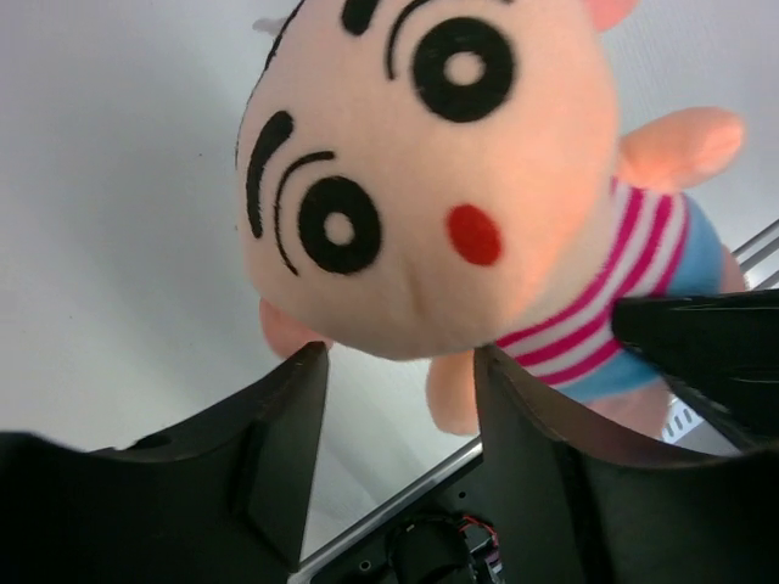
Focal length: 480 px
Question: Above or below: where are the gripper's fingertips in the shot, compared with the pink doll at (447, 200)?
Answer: below

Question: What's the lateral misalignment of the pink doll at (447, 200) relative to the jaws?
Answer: 1.0 cm to the right

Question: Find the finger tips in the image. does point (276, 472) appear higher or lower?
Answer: lower

